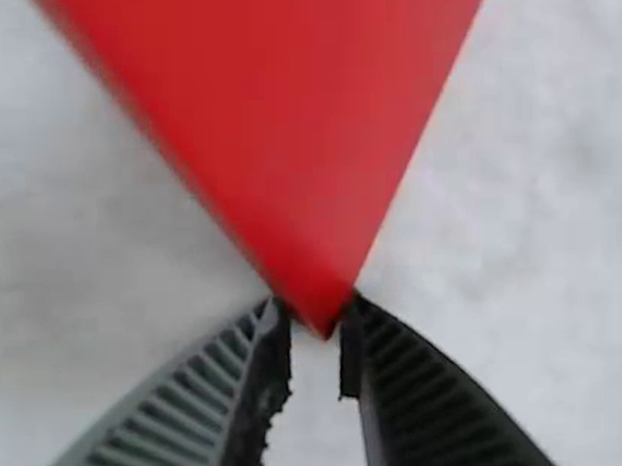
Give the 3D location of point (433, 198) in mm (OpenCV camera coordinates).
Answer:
(20, -5, 107)

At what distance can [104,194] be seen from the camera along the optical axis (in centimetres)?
10.9

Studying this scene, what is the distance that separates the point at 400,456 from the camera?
3.58 inches

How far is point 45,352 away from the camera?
0.127 m

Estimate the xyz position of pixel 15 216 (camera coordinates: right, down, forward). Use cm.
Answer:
(-4.8, -0.3, 11.2)

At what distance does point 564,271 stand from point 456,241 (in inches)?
0.79

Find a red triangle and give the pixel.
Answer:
(261,75)

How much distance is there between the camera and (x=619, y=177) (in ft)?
0.348

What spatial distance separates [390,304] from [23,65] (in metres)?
0.069

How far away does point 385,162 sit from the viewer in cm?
10.2

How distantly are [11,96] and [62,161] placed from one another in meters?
0.012

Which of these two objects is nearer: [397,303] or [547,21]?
[547,21]

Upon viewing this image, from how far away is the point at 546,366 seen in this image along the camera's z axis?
0.126 m

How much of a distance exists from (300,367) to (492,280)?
0.038 m

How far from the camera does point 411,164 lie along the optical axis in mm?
103

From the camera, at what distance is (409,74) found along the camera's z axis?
94mm

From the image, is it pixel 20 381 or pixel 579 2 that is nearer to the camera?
pixel 579 2
